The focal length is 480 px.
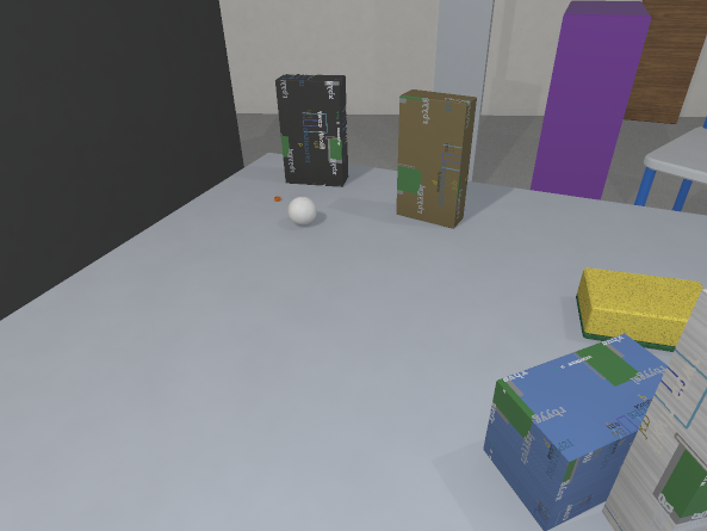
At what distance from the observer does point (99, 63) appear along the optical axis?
2.086 feet

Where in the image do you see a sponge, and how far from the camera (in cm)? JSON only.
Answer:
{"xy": [636, 307], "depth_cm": 44.9}

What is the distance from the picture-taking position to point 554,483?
0.296m

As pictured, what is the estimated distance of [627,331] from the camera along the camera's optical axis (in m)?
0.454

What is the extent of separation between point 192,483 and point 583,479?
0.266 meters

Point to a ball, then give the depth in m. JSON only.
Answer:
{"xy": [302, 210], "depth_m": 0.650}

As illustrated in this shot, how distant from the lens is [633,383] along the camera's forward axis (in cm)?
32.5

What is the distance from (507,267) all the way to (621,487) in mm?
305

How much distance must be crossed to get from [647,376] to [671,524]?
0.311ft

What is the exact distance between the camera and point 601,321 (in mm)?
457

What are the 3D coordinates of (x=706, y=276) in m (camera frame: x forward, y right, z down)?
(0.555, 0.406, 0.012)

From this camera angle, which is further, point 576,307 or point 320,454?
point 576,307

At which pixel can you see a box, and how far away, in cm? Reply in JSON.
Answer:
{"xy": [434, 155], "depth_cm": 62.0}

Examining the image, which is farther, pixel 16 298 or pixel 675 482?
pixel 16 298

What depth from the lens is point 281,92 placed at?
0.716m

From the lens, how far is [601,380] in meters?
0.328

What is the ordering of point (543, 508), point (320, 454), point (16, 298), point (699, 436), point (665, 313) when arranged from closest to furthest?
point (699, 436)
point (543, 508)
point (320, 454)
point (665, 313)
point (16, 298)

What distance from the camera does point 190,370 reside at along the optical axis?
1.474ft

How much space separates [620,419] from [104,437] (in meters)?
0.378

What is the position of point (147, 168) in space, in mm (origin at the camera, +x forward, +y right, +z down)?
(748, -318, -150)
